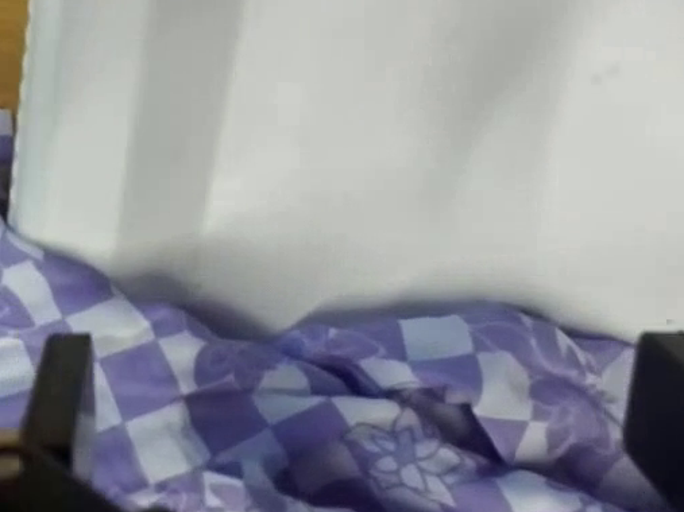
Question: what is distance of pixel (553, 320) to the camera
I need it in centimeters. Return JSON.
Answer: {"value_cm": 25}

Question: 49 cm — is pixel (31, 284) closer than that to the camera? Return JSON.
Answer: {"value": true}

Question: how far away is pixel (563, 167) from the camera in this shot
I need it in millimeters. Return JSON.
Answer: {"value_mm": 234}

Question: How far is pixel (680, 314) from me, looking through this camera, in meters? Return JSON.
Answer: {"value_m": 0.25}

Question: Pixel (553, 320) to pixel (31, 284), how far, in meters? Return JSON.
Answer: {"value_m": 0.12}

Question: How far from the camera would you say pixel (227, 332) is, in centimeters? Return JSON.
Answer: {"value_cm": 24}

